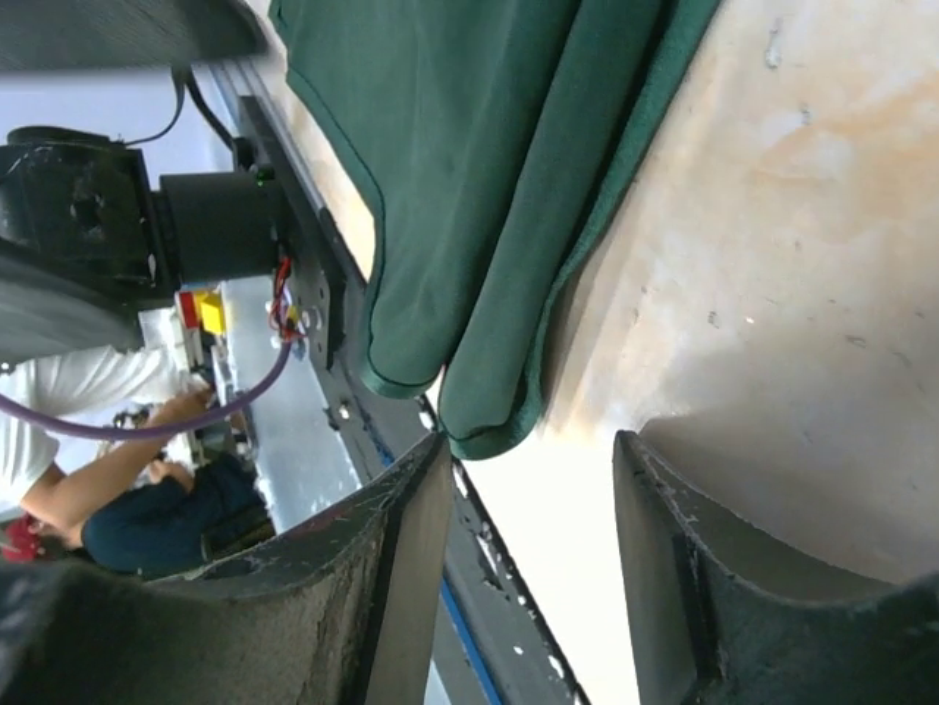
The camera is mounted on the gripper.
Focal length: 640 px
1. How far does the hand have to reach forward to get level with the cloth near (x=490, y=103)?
5.5 centimetres forward.
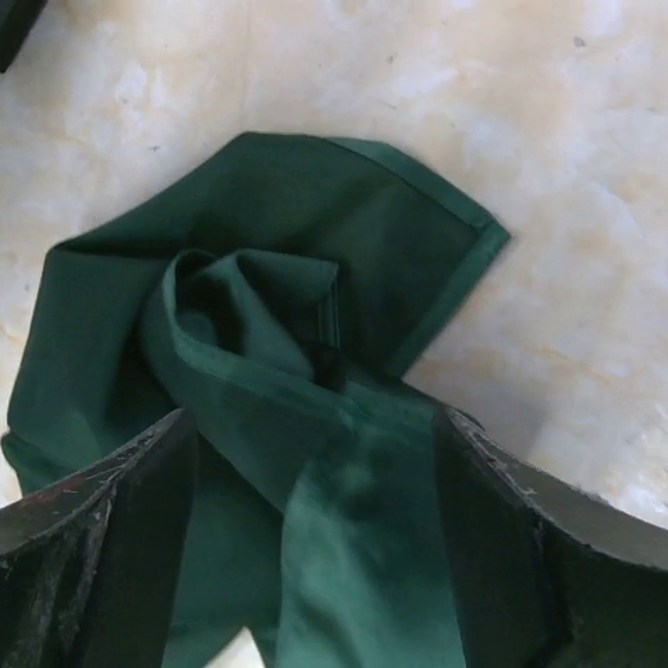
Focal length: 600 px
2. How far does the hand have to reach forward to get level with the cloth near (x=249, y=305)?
5.5 centimetres forward.
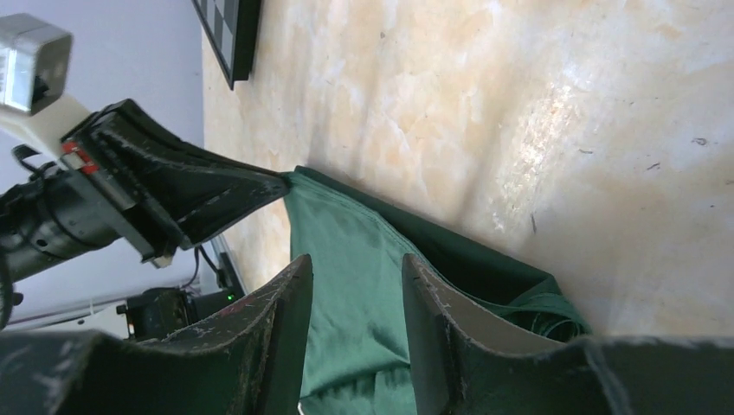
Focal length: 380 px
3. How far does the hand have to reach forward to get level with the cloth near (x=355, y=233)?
6.8 centimetres forward.
